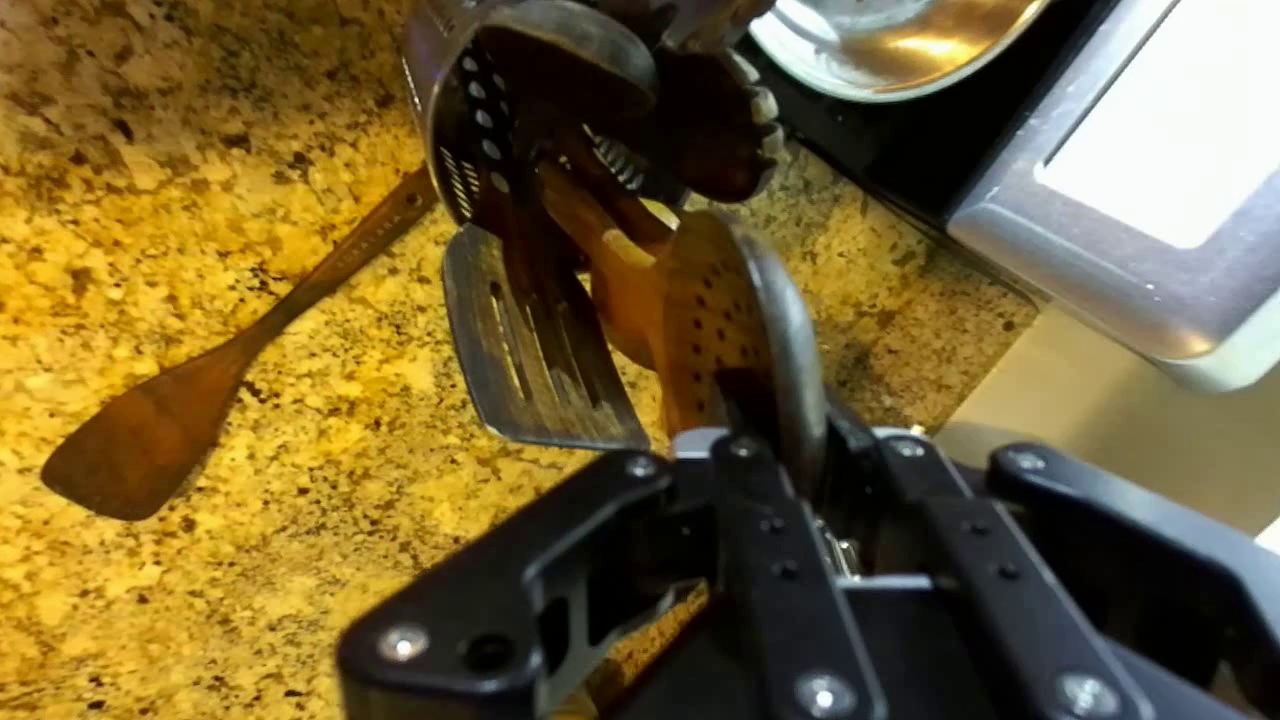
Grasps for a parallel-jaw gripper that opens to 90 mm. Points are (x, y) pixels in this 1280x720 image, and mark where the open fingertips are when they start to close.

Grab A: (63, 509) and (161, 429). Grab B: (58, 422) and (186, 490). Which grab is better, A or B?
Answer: B

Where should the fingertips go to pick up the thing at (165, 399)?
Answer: [[77, 403], [205, 474]]

